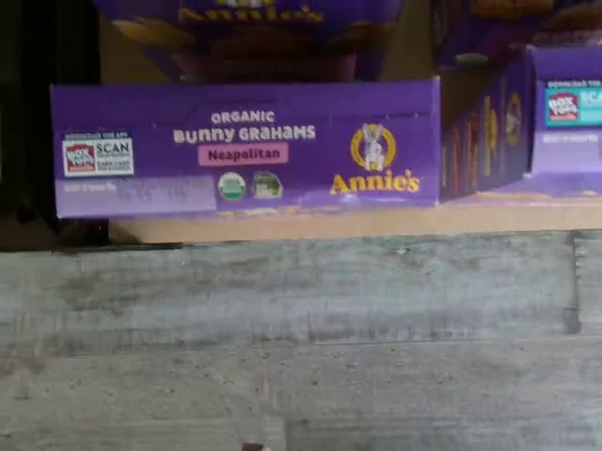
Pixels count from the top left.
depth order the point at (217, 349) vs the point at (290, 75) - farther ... point at (217, 349)
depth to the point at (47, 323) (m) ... 0.483
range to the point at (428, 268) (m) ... 0.465
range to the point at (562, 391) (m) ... 0.456
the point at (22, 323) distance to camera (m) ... 0.484
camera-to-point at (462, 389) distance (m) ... 0.461
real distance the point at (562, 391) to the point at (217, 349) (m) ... 0.281
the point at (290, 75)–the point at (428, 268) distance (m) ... 0.203
